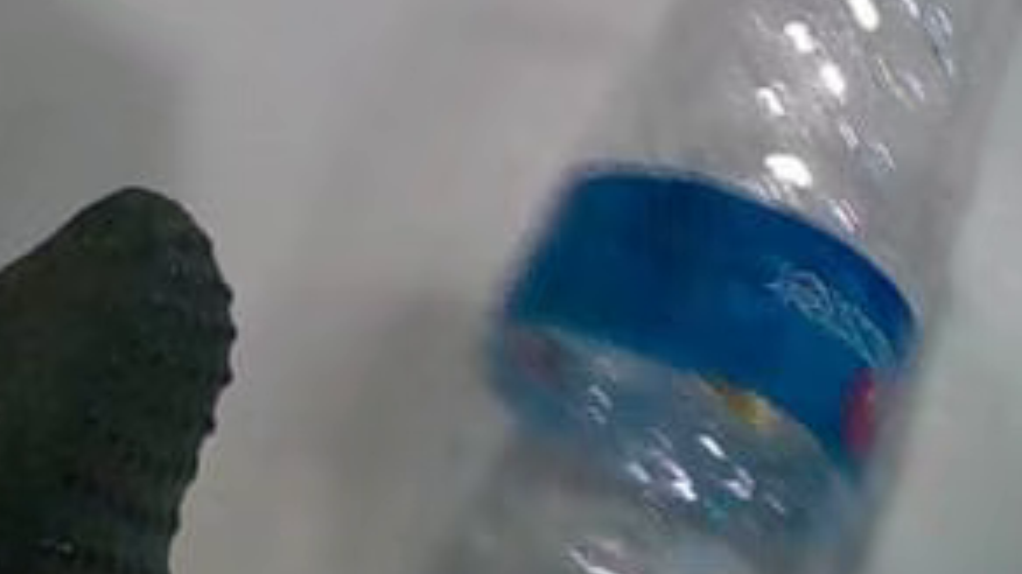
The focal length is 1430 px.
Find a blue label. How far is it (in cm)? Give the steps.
Position in the image: (670, 267)
Endpoints: (547, 225), (894, 373)
Size in the image = sqrt((894 - 547)**2 + (373 - 225)**2) = 377 px
Actual size ~ 4.8 cm
Distance = focal length * actual size / size in the image = 1430 * 4.8 / 377 = 18.2 cm
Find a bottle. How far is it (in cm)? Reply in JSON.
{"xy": [701, 344], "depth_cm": 17.0}
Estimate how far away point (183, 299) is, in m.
0.09
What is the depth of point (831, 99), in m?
0.22
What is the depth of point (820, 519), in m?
0.18
